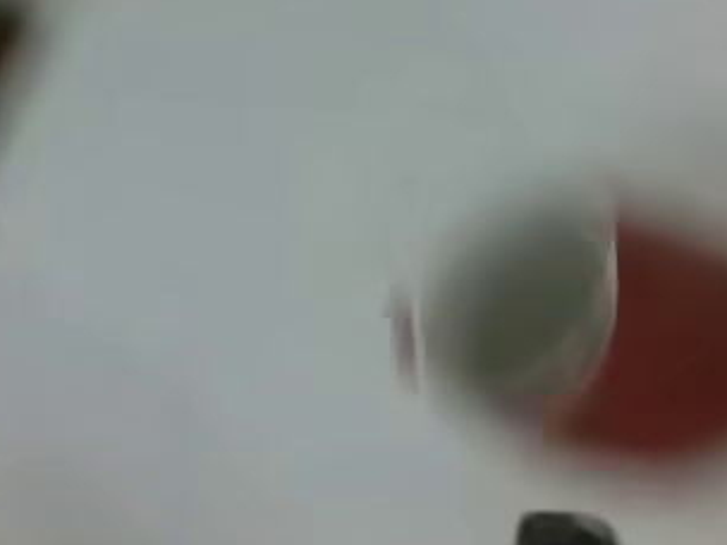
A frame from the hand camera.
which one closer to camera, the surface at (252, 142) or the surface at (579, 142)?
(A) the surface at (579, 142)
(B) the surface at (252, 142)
(A)
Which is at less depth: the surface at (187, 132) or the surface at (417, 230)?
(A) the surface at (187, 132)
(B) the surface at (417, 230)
(B)
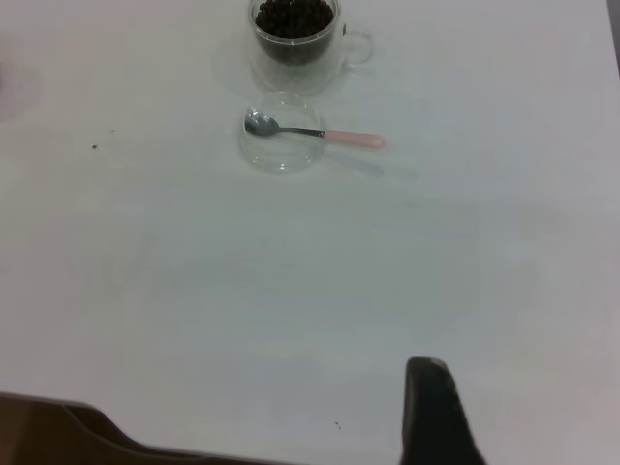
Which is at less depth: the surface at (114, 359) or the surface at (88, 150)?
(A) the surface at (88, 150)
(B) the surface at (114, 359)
(B)
